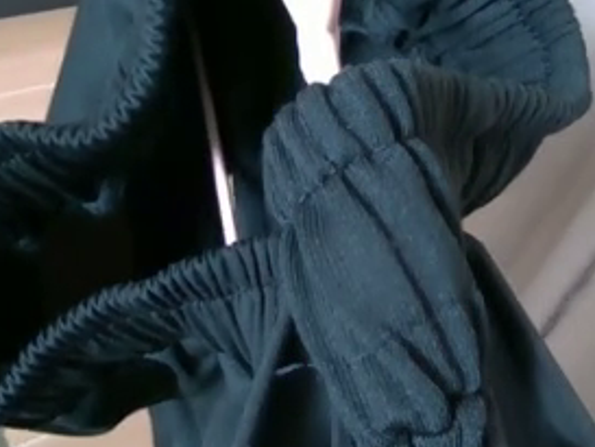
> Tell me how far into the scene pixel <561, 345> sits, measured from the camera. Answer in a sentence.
I'd estimate 102.4 centimeters.
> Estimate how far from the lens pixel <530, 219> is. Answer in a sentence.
That's 98.2 centimeters.
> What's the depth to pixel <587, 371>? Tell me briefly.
Roughly 99.1 centimeters from the viewpoint.
